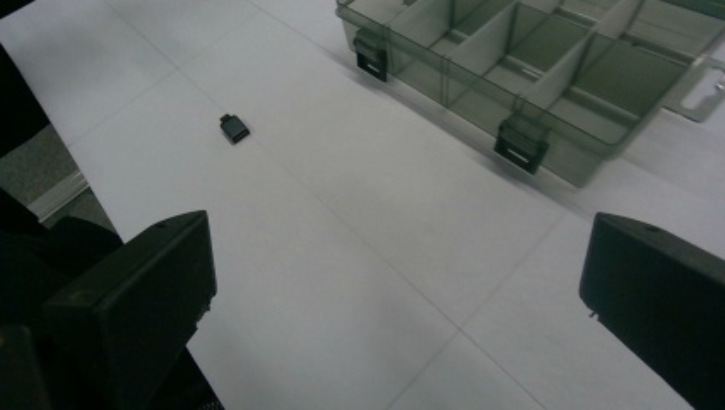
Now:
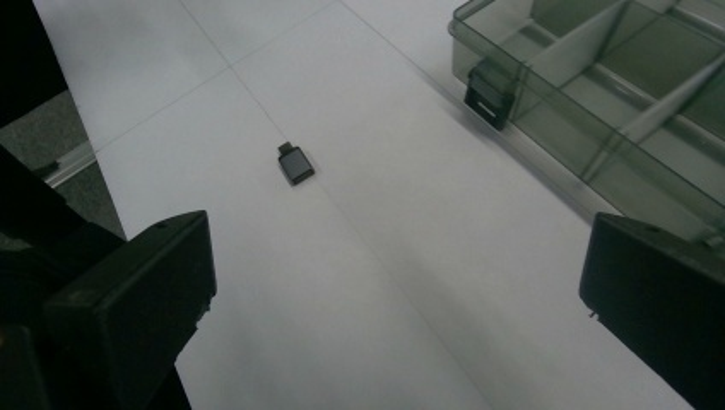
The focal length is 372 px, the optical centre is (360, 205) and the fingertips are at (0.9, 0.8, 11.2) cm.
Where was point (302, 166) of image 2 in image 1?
[239, 128]
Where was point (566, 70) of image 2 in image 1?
[428, 34]
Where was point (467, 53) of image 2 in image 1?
[351, 28]
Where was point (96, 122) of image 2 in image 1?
[67, 125]
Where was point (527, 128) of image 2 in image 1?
[405, 78]
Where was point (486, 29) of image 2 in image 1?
[364, 10]
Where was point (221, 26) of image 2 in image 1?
[167, 40]
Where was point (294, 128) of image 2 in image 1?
[232, 104]
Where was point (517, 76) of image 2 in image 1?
[382, 35]
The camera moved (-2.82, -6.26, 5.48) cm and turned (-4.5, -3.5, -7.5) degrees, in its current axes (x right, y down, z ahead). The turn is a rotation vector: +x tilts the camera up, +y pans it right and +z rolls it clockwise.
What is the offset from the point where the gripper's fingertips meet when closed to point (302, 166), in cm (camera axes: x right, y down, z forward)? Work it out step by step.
Same point in image 1: (239, 128)
Lens distortion: small
Without the rotation = (239, 128) rotated by (4.5, 3.5, 7.5) degrees = (274, 85)
Parallax in y = 85 − 166 = -81 px
Pixels from centre = 85 − 205 = -120 px
Depth = (focal length × move down − pixels from centre × move ahead) ÷ parallax = (372 × (-6.26) − (-120) × 5.48) ÷ (-81) = (-2328.72 − (-657.6)) ÷ (-81) = -1671.12 ÷ (-81) = 20.6 cm
Right of the camera = (x − centre x) × depth ÷ focal length = (302 − 360) × 20.6 ÷ 372 = -3.2 cm
Down from the camera = (y − centre y) × depth ÷ focal length = (166 − 205) × 20.6 ÷ 372 = -2.2 cm
From the fingertips = (right, down, depth) − fingertips = (-3.2, -2.2, 20.6) − (0.9, 0.8, 11.2) = (-4.1, -3.0, 9.4) cm
Would closing now pinch that exact spot? no
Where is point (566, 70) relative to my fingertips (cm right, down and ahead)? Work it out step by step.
Same point in image 1: (428, 34)
Lens distortion: small
Without the rotation = (428, 34) rotated by (4.5, 3.5, 7.5) degrees = (480, 7)
Parallax in x = 480 − 566 = -86 px
Pixels from centre = 480 − 360 = 120 px
Depth = (focal length × move right − pixels from centre × move ahead) ÷ parallax = (372 × (-2.82) − 120 × 5.48) ÷ (-86) = (-1049.04 − 657.6) ÷ (-86) = -1706.64 ÷ (-86) = 19.8 cm
Right of the camera = (x − centre x) × depth ÷ focal length = (566 − 360) × 19.8 ÷ 372 = 11.0 cm
Down from the camera = (y − centre y) × depth ÷ focal length = (70 − 205) × 19.8 ÷ 372 = -7.2 cm
From the fingertips = (right, down, depth) − fingertips = (11.0, -7.2, 19.8) − (0.9, 0.8, 11.2) = (10.1, -8.0, 8.6) cm
Would closing now pinch that exact spot? no
